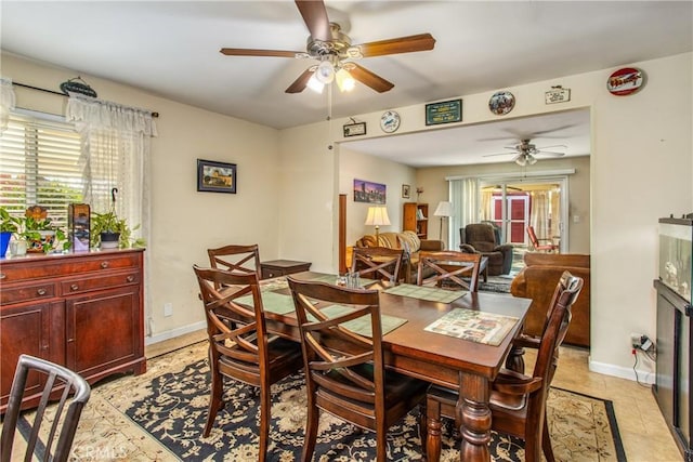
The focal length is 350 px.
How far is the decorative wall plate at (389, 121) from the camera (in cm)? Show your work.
Edges: (390, 110), (390, 133)
True size: about 25.4 cm
Size in pixels = 133 - 110 = 23 px
Distance from the camera = focal length * true size / size in pixels = 350 * 25.4 / 23 = 386.5 cm
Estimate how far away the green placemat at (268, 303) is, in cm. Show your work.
Edges: (235, 299), (294, 311)
True size: about 34.4 cm
Size in pixels = sqrt((294 - 235)^2 + (311 - 299)^2) = 60 px
Distance from the camera = focal length * true size / size in pixels = 350 * 34.4 / 60 = 200.7 cm
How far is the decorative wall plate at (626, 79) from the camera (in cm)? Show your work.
Edges: (606, 81), (645, 81)
True size: about 29.6 cm
Size in pixels = 645 - 606 = 39 px
Distance from the camera = focal length * true size / size in pixels = 350 * 29.6 / 39 = 265.6 cm
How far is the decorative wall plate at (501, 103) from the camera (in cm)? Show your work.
Edges: (488, 103), (515, 103)
True size: about 24.8 cm
Size in pixels = 515 - 488 = 27 px
Distance from the camera = focal length * true size / size in pixels = 350 * 24.8 / 27 = 321.5 cm
